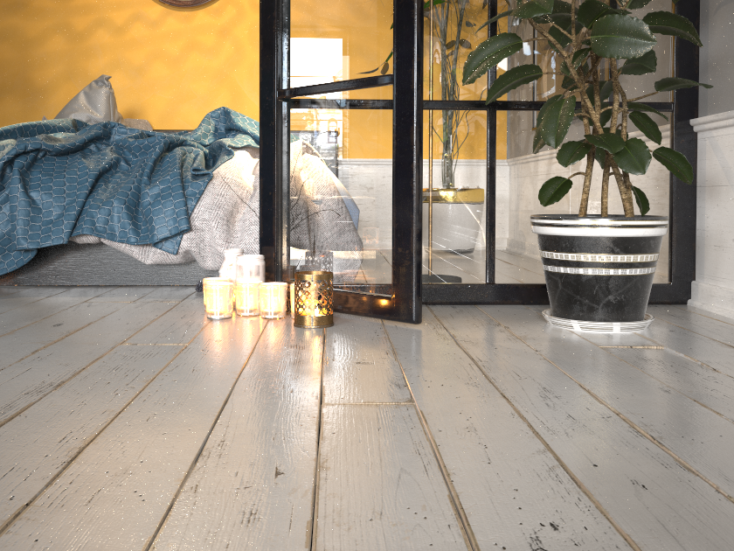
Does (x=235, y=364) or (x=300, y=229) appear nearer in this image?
(x=235, y=364)

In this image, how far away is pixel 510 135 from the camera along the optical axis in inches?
96.2

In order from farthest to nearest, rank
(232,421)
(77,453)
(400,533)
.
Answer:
(232,421), (77,453), (400,533)

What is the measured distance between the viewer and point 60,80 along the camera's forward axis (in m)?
4.93

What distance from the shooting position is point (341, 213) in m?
2.21

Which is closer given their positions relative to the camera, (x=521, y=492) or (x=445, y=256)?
(x=521, y=492)

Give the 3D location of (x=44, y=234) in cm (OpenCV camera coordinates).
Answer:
(-115, -15, 274)

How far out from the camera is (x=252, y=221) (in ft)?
9.11

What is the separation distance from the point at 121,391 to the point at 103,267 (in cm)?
167

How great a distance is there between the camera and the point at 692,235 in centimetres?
249

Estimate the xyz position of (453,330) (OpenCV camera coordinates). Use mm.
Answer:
(222, 140, 2014)

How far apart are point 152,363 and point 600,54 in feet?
4.07

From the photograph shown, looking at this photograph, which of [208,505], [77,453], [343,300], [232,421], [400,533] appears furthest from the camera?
[343,300]

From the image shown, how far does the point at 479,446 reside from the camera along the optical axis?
42.5 inches

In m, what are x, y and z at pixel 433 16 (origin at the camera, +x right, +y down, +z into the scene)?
(0.21, -0.82, 2.40)

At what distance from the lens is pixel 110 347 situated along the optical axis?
1764 mm

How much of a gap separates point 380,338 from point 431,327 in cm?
20

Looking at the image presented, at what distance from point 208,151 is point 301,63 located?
3.18 feet

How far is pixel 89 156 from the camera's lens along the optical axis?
2972 millimetres

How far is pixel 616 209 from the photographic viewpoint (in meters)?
2.48

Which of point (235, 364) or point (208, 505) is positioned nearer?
point (208, 505)

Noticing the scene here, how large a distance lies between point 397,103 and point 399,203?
264mm

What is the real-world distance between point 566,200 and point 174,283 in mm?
1475
